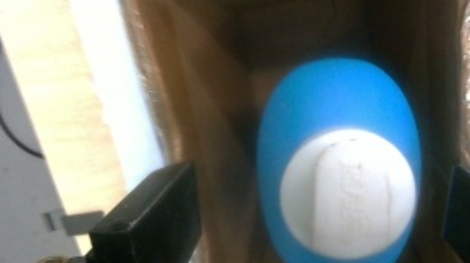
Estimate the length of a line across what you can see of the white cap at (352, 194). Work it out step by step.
True size ~ 2.7 cm
Endpoints: (280, 194), (415, 194)
Apparent size = 415 - 280 = 135 px
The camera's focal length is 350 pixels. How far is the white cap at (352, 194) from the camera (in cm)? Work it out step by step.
Distance = focal length * true size / apparent size = 350 * 2.7 / 135 = 7.0 cm
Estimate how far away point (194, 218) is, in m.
0.097
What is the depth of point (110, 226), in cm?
6.6
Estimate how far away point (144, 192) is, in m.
0.079
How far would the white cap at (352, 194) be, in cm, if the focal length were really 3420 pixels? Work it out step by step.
Distance = focal length * true size / apparent size = 3420 * 2.7 / 135 = 68.4 cm
